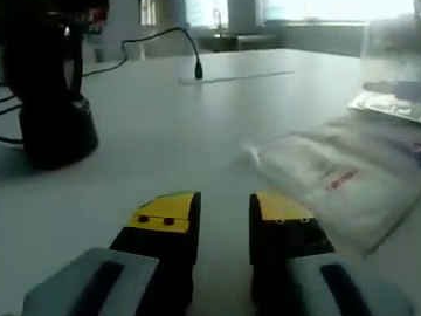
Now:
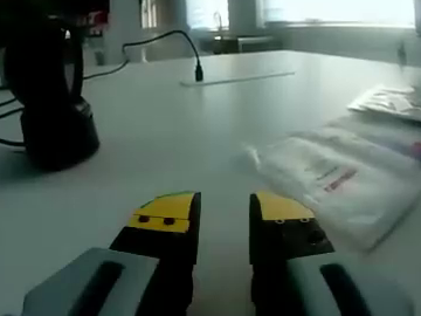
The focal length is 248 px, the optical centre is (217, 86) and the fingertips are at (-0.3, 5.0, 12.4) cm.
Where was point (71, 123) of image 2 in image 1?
[70, 120]
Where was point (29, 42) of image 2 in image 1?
[32, 38]
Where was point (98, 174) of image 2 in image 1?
[98, 173]
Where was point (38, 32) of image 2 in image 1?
[38, 28]
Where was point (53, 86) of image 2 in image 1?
[52, 83]
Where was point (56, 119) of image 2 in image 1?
[55, 117]
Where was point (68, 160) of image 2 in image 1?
[67, 158]
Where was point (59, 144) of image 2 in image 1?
[57, 142]
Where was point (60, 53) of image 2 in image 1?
[60, 50]
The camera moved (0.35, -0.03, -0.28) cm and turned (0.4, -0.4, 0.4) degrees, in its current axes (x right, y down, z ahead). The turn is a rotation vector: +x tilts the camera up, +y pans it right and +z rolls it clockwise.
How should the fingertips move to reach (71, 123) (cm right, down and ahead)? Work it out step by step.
Match in image 1: (70, 120)
Lens distortion: too large to triangulate
Depth ≈ 20.0 cm
Right of the camera ≈ -13.5 cm
Down from the camera ≈ 3.4 cm
Offset = (right, down, depth) - fingertips = (-13.5, 3.4, 20.0) - (-0.3, 5.0, 12.4) = (-13.2, -1.6, 7.6) cm
Would closing now pinch that exact spot? no
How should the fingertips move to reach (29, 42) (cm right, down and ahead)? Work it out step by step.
Match in image 1: (32, 38)
Lens distortion: too large to triangulate
Depth ≈ 16.7 cm
Right of the camera ≈ -16.2 cm
Down from the camera ≈ -3.8 cm
Offset = (right, down, depth) - fingertips = (-16.2, -3.8, 16.7) - (-0.3, 5.0, 12.4) = (-15.9, -8.8, 4.3) cm
Would closing now pinch that exact spot? no
